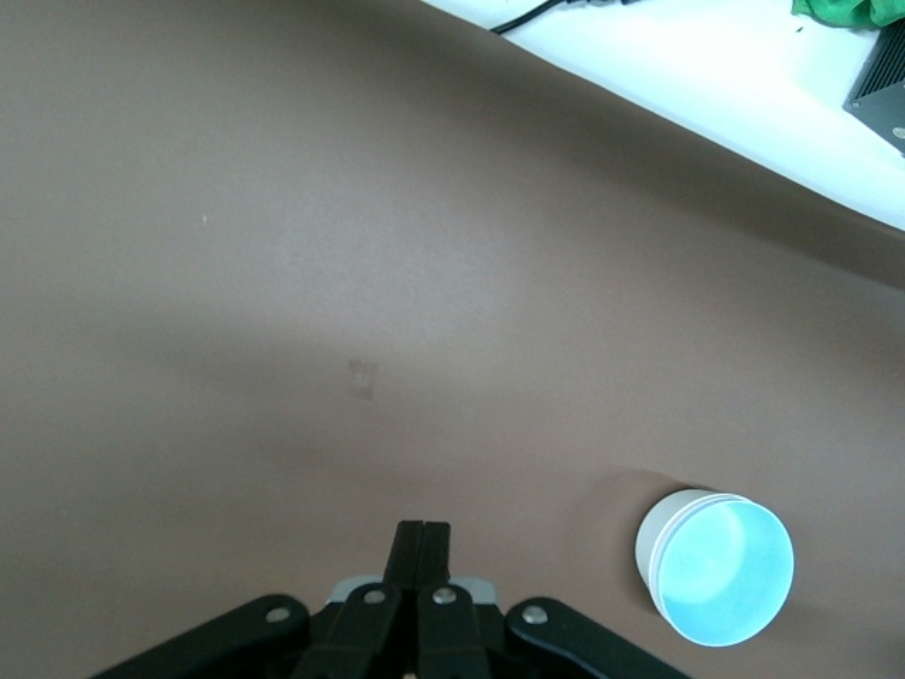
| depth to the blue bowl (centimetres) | 47.2 |
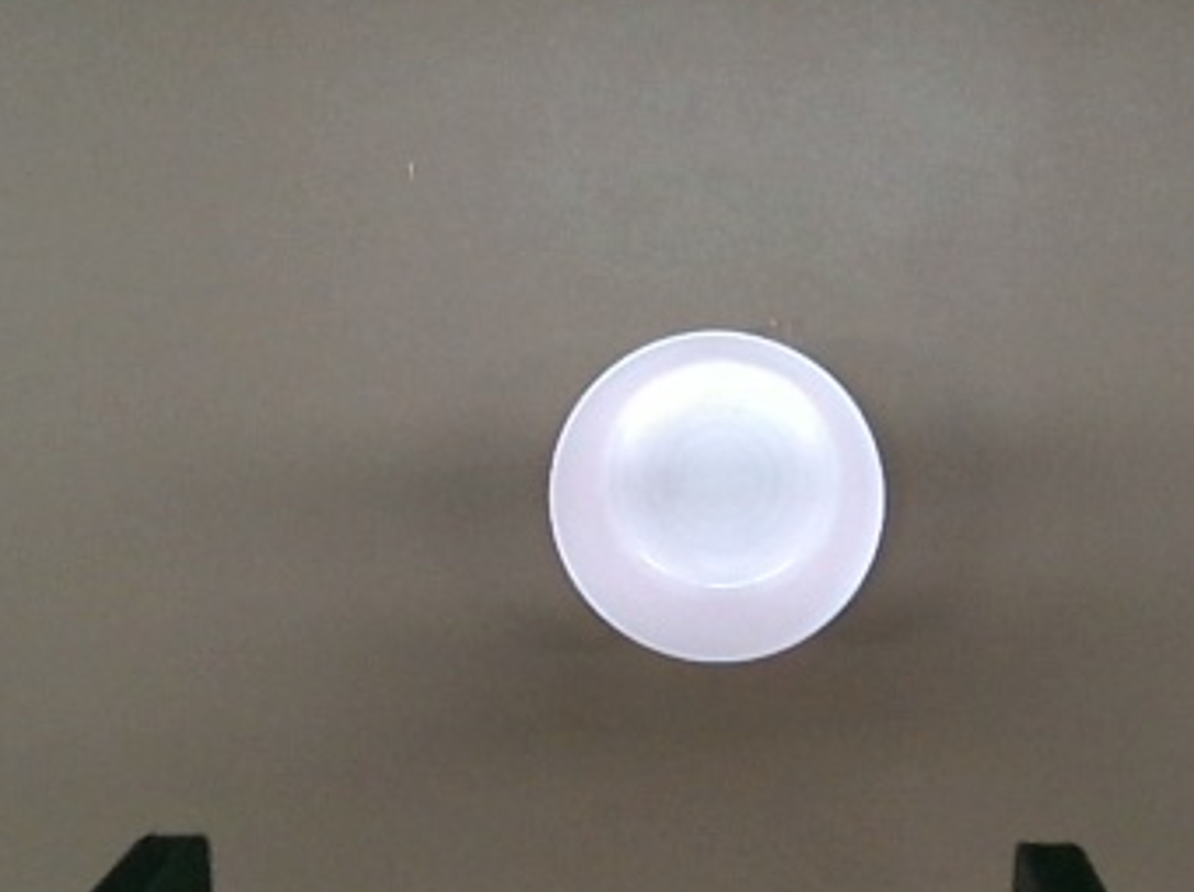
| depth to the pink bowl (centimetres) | 52.6 |
